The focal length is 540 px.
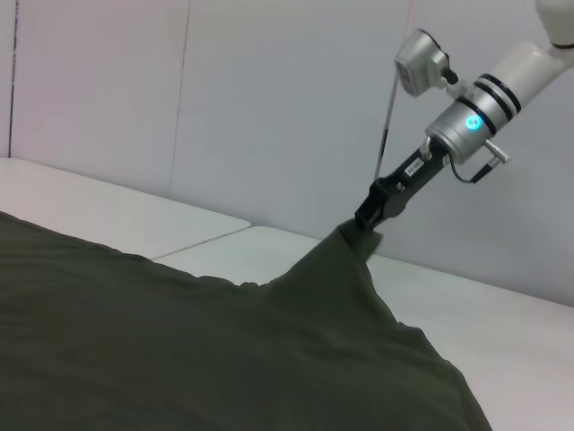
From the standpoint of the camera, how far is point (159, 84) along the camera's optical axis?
91.0 cm

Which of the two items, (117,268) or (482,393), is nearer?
(482,393)

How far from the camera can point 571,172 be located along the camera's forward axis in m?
0.70

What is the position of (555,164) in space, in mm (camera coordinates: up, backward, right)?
(69, -710, 353)

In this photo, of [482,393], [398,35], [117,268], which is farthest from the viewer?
[398,35]

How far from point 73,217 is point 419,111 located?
0.50 meters

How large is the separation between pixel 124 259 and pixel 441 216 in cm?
43.4

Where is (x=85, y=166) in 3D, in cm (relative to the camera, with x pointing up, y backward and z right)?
(9.4, -99.8, -35.4)

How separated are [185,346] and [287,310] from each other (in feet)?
0.39

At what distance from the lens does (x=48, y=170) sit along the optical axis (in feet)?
3.29

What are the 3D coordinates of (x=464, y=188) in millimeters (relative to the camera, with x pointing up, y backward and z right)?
(41, -755, 252)

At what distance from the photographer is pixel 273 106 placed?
0.84m

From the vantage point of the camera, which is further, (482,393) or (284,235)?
(284,235)

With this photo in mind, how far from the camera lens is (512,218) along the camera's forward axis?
74.0 centimetres

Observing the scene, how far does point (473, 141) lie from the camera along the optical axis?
20.50 inches

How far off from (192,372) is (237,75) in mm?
554

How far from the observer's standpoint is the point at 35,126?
3.359ft

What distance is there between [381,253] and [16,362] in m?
0.54

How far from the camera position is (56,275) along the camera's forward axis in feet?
1.82

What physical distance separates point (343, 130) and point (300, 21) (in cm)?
17.0

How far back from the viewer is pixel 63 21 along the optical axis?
3.153 feet

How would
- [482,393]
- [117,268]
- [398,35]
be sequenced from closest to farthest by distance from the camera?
[482,393]
[117,268]
[398,35]

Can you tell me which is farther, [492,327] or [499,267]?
[499,267]
